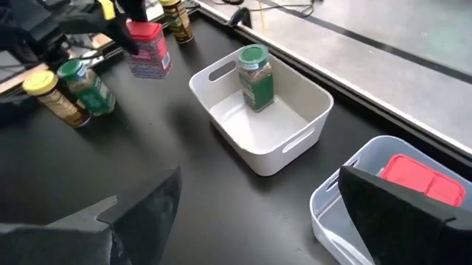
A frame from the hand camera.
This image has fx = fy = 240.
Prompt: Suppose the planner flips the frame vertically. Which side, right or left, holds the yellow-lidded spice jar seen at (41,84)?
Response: left

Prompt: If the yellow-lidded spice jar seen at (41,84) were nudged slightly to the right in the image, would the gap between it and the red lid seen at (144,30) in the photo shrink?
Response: yes

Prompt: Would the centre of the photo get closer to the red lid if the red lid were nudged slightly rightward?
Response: yes

